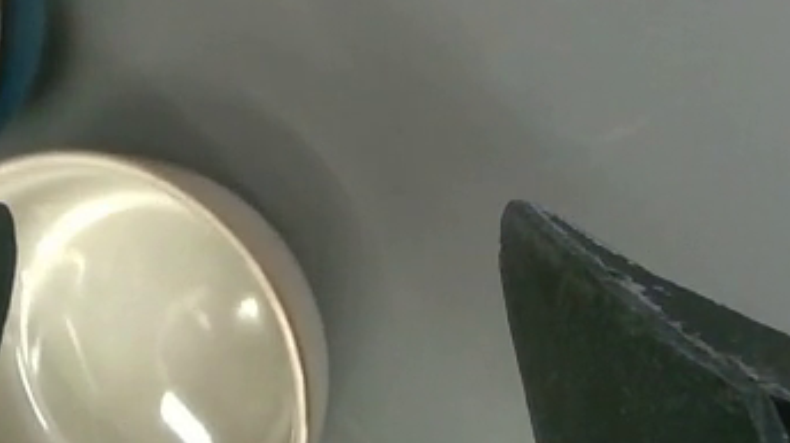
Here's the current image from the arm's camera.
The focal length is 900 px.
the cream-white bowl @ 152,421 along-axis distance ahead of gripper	3.7 cm
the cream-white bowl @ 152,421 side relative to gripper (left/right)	Left
